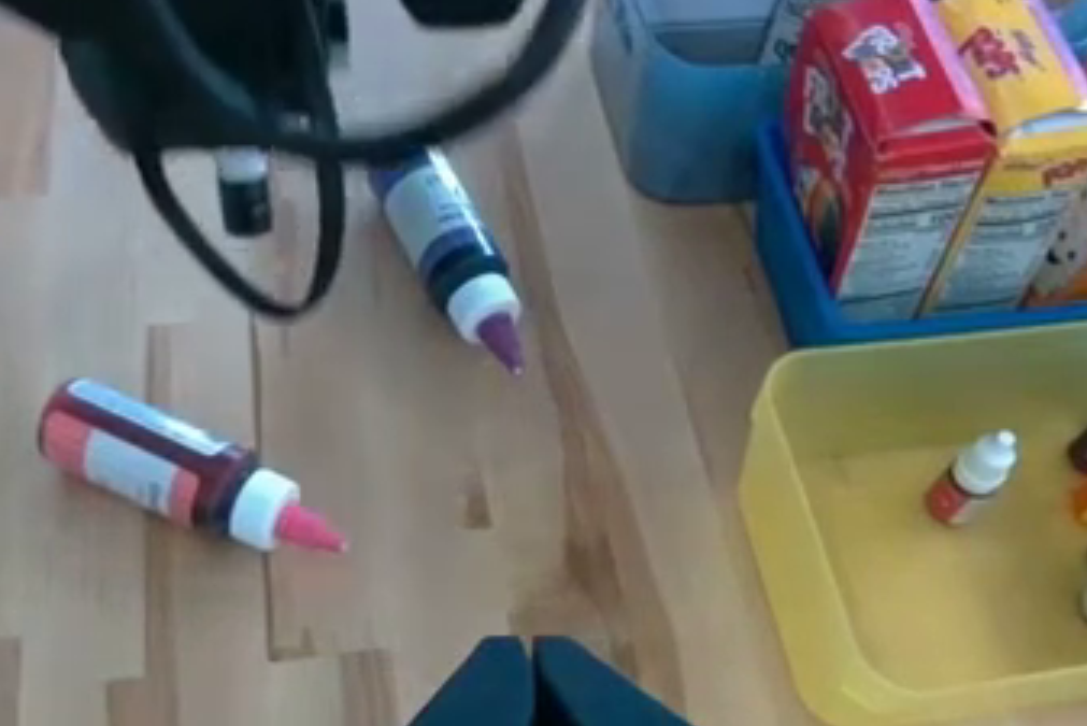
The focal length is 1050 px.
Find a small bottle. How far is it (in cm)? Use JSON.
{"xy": [120, 443], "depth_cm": 37.3}
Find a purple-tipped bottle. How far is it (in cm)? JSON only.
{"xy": [449, 250], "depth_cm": 42.3}
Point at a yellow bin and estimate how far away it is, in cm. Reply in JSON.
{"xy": [930, 630], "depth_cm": 38.7}
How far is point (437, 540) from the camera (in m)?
0.397
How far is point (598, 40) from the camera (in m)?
0.497
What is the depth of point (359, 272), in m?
0.454
